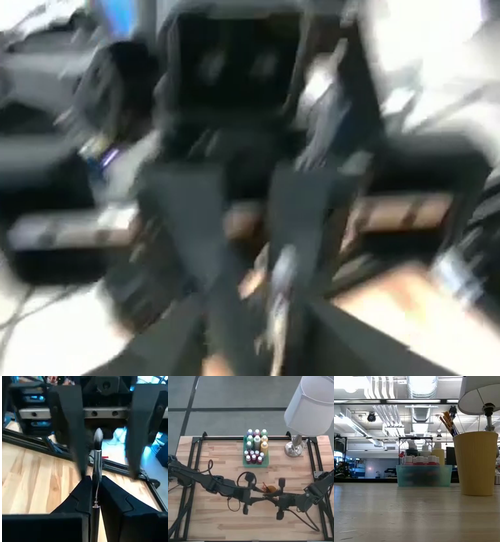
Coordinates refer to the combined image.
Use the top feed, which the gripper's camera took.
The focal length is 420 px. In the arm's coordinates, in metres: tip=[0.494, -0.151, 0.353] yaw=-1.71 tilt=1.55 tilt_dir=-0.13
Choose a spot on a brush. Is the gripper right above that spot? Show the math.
Brush: at (278, 294)
Where the gripper would land: (272, 354)
Error right in the picture ≈ 0.007 m
Error up in the picture ≈ 0.018 m
Picture right, in the arm's axes = (cos(yaw), sin(yaw)) = (cos(-1.71), sin(-1.71)) = (-0.139, -0.990)
Picture up, in the arm's axes = (-sin(yaw), cos(yaw)) = (0.990, -0.139)
Move = error right × picture right + error up × picture up = 0.007 × (-0.139, -0.990) + 0.018 × (0.990, -0.139) = (0.017, -0.009) m
Goal = tip + move = (0.494, -0.151) + (0.017, -0.009) = (0.511, -0.160) m
Length of the move = √(0.017² + (-0.009)²) = 0.019 m
Lined up (within 0.02 m)? 0.019 < 0.02, so yes
